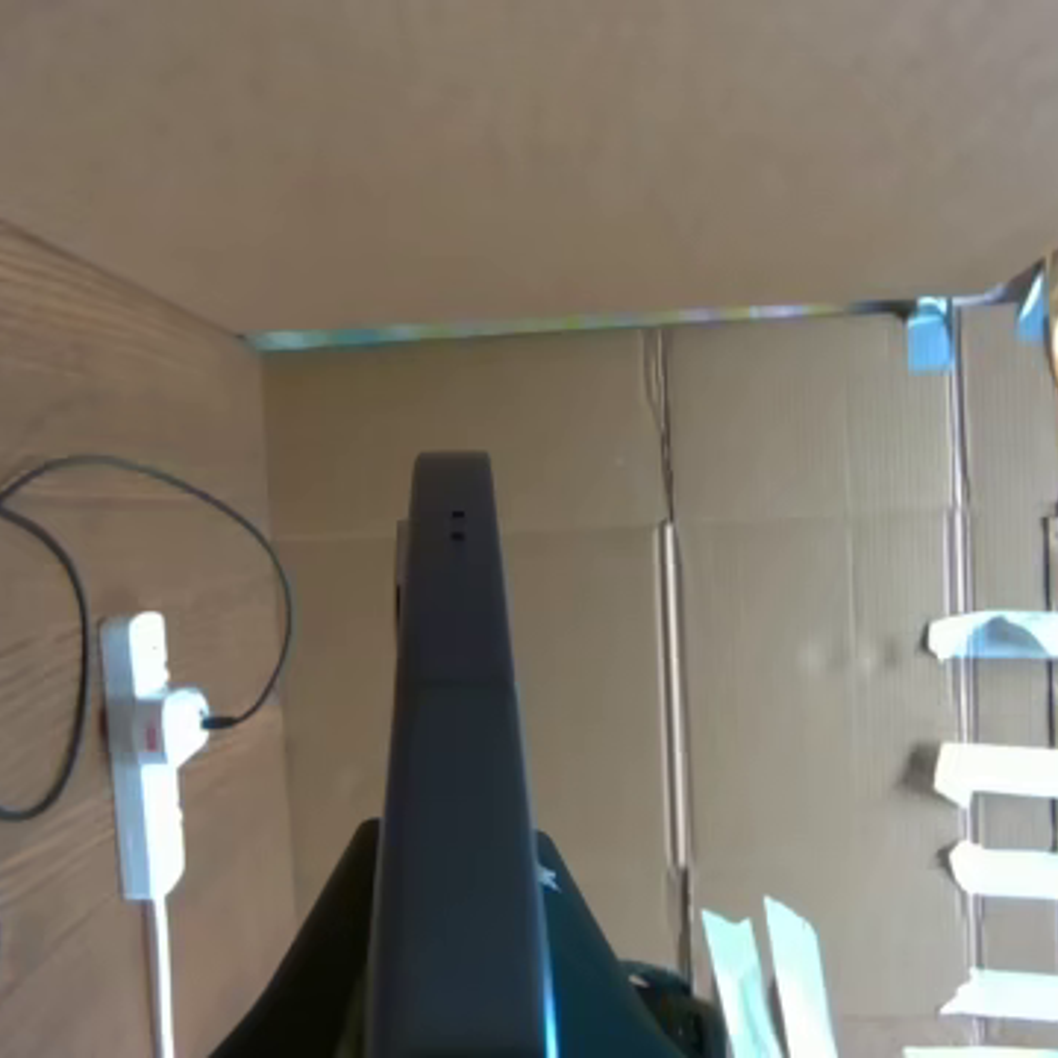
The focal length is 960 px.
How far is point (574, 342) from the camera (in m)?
1.03
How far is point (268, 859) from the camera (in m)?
1.00
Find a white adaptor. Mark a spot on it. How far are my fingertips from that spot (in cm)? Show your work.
Where the fingertips would meet: at (460, 868), depth ≈ 9.5 cm
White adaptor: at (157, 709), depth ≈ 66.9 cm
Forward = object depth - fingertip depth = 66.9 - 9.5 = 57.4 cm
Right of the fingertips ≈ -21.8 cm
Down from the fingertips ≈ 9.2 cm
Straight-line distance = √(forward² + right² + down²) = √(57.4² + (-21.8)² + 9.2²) = 62.1 cm
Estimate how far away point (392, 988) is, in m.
0.06
